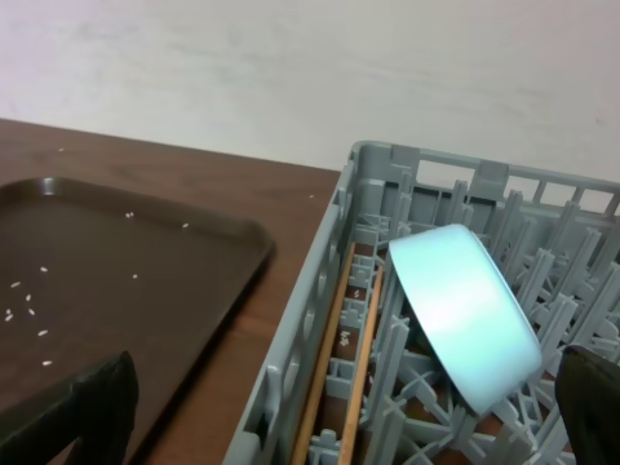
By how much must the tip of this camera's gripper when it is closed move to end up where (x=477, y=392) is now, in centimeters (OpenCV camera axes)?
(7.9, 4.8, 11.6)

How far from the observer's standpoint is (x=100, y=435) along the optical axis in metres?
0.085

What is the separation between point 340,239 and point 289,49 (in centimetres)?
33.5

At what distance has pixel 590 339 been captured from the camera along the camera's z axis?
1.055 ft

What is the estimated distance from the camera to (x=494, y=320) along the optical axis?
0.209 meters

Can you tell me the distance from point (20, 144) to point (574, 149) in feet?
2.486

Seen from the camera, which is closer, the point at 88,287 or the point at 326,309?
the point at 326,309

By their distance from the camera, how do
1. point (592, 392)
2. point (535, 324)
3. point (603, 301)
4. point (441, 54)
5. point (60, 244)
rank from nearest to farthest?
point (592, 392) < point (603, 301) < point (535, 324) < point (60, 244) < point (441, 54)

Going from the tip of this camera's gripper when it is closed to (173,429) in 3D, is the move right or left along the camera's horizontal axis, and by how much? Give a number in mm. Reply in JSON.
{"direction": "left", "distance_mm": 90}

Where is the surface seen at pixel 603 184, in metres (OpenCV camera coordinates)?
(0.301, -0.050, 0.403)

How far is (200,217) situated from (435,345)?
0.321 m

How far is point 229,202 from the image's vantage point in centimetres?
51.1

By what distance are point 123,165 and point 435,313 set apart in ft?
1.615

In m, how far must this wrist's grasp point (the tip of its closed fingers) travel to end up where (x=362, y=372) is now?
0.192

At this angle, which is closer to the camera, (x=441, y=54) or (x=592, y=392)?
(x=592, y=392)

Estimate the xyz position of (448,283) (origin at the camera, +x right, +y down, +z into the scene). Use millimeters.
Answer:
(74, 27, 218)

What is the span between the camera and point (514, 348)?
0.209 m

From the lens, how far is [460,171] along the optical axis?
516mm

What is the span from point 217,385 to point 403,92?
430mm

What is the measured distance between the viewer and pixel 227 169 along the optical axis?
1.935ft

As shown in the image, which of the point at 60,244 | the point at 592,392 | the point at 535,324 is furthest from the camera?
the point at 60,244

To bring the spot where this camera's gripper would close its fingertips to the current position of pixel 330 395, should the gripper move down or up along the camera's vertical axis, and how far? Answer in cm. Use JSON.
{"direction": "down", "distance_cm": 7.5}

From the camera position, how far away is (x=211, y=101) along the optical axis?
0.602 meters

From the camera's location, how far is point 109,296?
13.84 inches

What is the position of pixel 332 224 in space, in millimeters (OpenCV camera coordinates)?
(16, -6, 290)

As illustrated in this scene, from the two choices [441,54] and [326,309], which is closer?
[326,309]

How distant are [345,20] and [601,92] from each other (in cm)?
33.8
